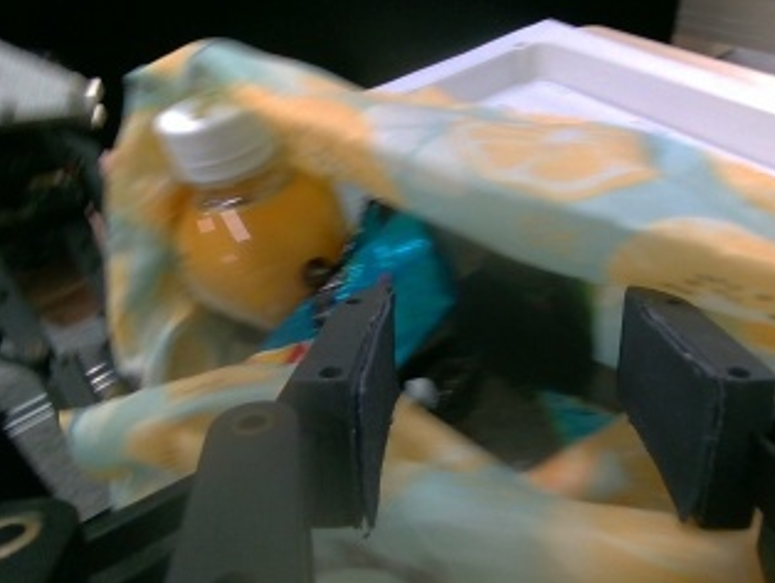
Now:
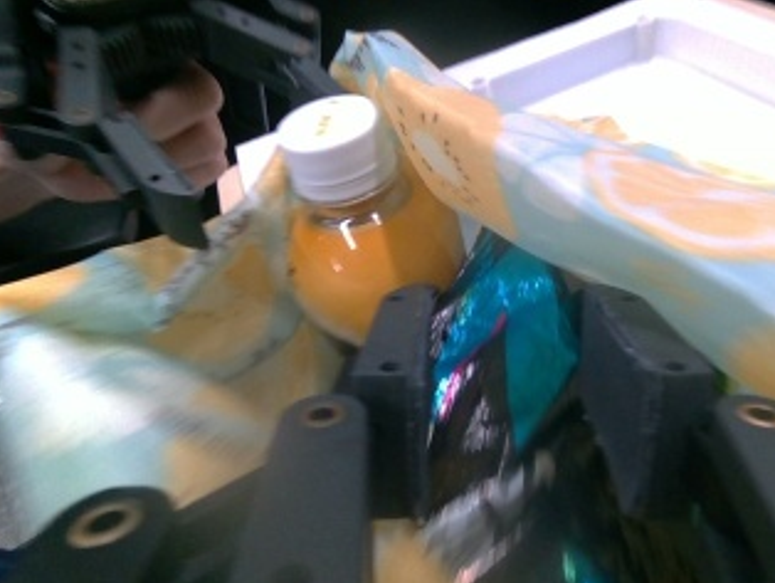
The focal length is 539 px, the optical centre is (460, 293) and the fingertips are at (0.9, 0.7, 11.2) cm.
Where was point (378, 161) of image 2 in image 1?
[257, 143]
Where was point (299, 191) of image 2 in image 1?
[183, 173]
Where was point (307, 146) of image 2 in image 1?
[185, 128]
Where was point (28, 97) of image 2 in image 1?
out of view
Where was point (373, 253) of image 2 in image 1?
[265, 229]
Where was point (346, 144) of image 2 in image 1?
[222, 127]
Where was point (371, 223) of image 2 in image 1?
[258, 201]
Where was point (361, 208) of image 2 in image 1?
[247, 187]
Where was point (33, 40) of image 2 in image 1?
out of view
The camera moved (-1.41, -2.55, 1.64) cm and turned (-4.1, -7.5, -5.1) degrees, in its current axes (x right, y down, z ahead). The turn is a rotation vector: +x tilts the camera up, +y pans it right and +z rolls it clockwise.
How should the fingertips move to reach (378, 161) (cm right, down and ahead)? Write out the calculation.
Match in image 1: (257, 143)
Lens distortion: small
Without the rotation = (257, 143) rotated by (4.1, 7.5, 5.1) degrees = (346, 93)
Disparity in y = 93 − 161 = -68 px
Pixels from centre = 93 − 293 = -200 px
Depth = (focal length × move down − pixels from centre × move ahead) / disparity = (539 × (-2.55) − (-200) × 1.64) / (-68) = (-1374.45 − (-328)) / (-68) = -1046.45 / (-68) = 15.4 cm
Right of the camera = (x − centre x) × depth / focal length = (378 − 460) × 15.4 / 539 = -2.3 cm
Down from the camera = (y − centre y) × depth / focal length = (161 − 293) × 15.4 / 539 = -3.8 cm
From the fingertips = (right, down, depth) − fingertips = (-2.3, -3.8, 15.4) − (0.9, 0.7, 11.2) = (-3.2, -4.5, 4.2) cm
Between the fingers? no
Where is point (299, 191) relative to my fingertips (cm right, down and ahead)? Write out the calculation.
Match in image 1: (183, 173)
Lens distortion: small
Without the rotation = (183, 173) rotated by (4.1, 7.5, 5.1) degrees = (275, 119)
Disparity in y = 119 − 191 = -72 px
Pixels from centre = 119 − 293 = -174 px
Depth = (focal length × move down − pixels from centre × move ahead) / disparity = (539 × (-2.55) − (-174) × 1.64) / (-72) = (-1374.45 − (-285.36)) / (-72) = -1089.09 / (-72) = 15.1 cm
Right of the camera = (x − centre x) × depth / focal length = (299 − 460) × 15.1 / 539 = -4.5 cm
Down from the camera = (y − centre y) × depth / focal length = (191 − 293) × 15.1 / 539 = -2.9 cm
From the fingertips = (right, down, depth) − fingertips = (-4.5, -2.9, 15.1) − (0.9, 0.7, 11.2) = (-5.4, -3.6, 3.9) cm
Between the fingers? no
